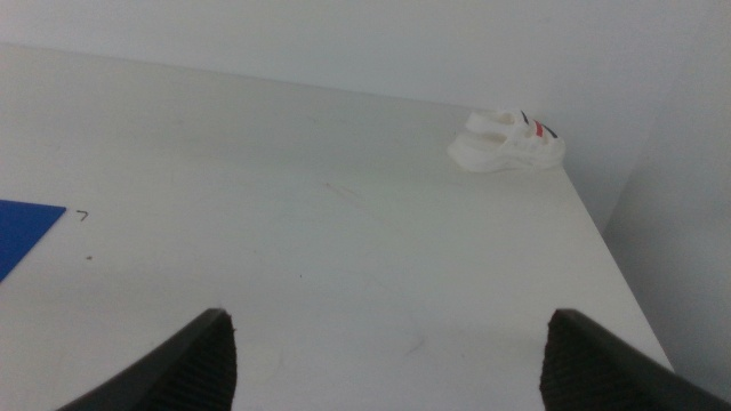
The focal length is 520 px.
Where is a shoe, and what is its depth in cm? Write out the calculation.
Location: (505, 142)
Opposite edges: (451, 143), (562, 139)
Span in the image = sqrt((562 - 451)**2 + (143 - 139)**2) = 111 px
Physical span ~ 11.1 cm
Depth = focal length * physical span / span in the image = 520 * 11.1 / 111 = 52.0 cm
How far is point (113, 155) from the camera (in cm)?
43.8
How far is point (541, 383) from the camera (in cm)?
12.1
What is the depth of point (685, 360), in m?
0.534
